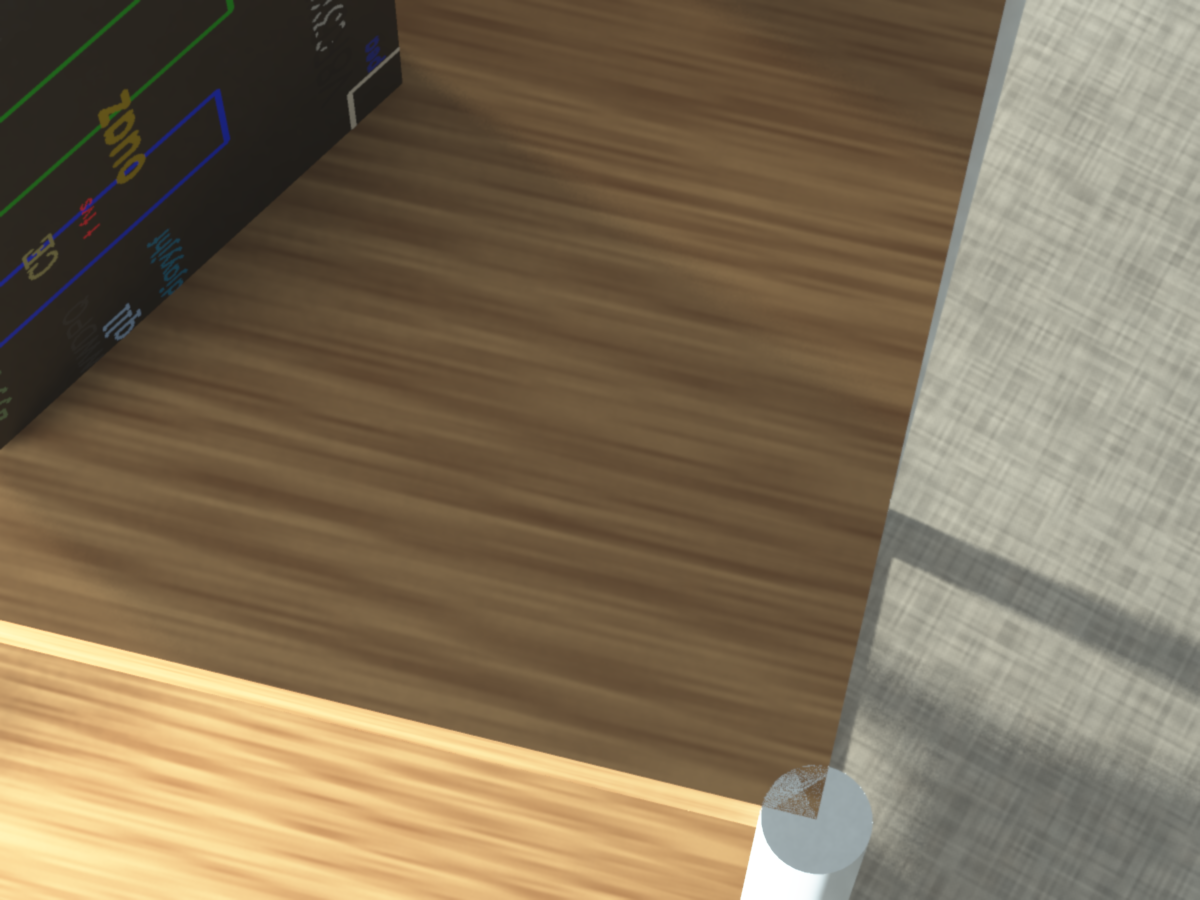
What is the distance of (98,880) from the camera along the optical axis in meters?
0.73

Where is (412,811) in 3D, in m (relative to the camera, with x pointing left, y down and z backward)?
(0.043, 0.083, -0.742)

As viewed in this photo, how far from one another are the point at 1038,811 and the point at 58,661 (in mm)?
555

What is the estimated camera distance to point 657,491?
0.53m

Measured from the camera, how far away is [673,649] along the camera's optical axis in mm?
522

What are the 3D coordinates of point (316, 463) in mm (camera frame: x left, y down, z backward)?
(47, 2, -533)

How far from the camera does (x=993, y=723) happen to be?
4.042 ft

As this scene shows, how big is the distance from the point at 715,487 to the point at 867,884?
698mm

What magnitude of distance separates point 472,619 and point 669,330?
6.0cm

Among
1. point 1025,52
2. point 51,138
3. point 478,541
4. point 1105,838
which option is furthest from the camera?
point 1025,52

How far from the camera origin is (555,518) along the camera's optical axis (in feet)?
1.74

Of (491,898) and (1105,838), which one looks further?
(1105,838)

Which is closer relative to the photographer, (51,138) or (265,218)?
(51,138)

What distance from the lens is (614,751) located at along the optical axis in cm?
51.6

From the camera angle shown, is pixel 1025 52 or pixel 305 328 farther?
pixel 1025 52

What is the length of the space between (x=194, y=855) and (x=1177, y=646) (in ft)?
1.95

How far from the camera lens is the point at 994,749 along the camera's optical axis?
1.23 metres

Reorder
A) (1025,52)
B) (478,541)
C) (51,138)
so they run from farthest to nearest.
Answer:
(1025,52) → (478,541) → (51,138)

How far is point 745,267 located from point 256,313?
82 millimetres

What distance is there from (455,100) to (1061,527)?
738mm

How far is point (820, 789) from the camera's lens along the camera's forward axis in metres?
0.51

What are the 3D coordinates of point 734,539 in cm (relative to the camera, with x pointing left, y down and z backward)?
(-2.2, 1.5, -52.9)

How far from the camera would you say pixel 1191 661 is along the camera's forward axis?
124.2cm
